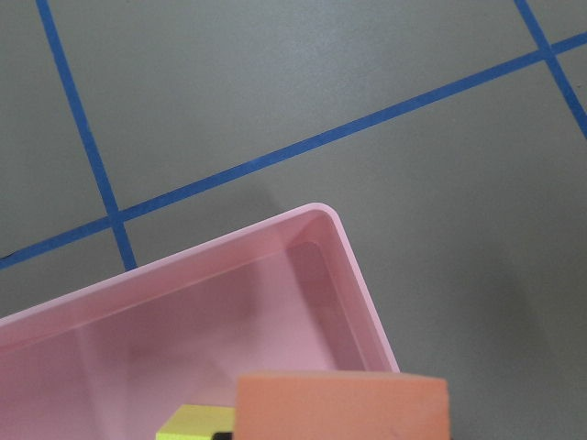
Prompt: How much distance separates the camera from pixel [38, 248]? Give it in inches.
Response: 13.8

Prompt: I need to know: is pixel [285, 143] over 20 inches from the camera?
Response: No

Prompt: What's the range from the camera to pixel [462, 181]? Give it in inches.
Response: 13.8

Prompt: i need the depth for pixel [215, 155]
Give it in inches.
Response: 14.2

Prompt: Can you tell how far pixel [337, 353] is from the camera? Give it in inches.
Response: 12.9

Prompt: what is distance between pixel [38, 248] and pixel [457, 36]
Give it in inches.
Response: 15.7

Prompt: In this picture, how far from the camera is pixel [478, 23]? Give it in inches.
Response: 14.5

